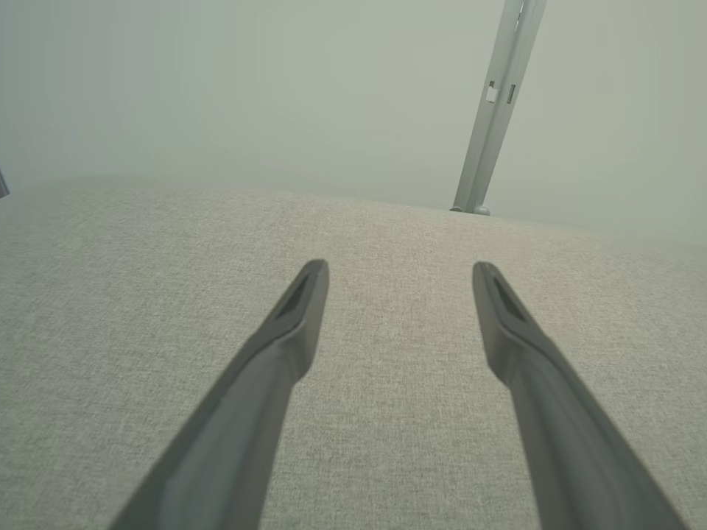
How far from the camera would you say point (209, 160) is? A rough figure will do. It's 751 millimeters away.
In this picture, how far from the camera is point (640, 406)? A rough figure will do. 222 millimeters from the camera.
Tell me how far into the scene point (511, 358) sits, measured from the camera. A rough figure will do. Close to 76 millimeters.
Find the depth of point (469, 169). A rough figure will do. About 744 millimeters from the camera.
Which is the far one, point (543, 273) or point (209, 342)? That would be point (543, 273).
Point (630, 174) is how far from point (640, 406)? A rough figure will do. My estimate is 729 millimeters.
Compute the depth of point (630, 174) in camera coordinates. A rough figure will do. That's 733 millimeters.
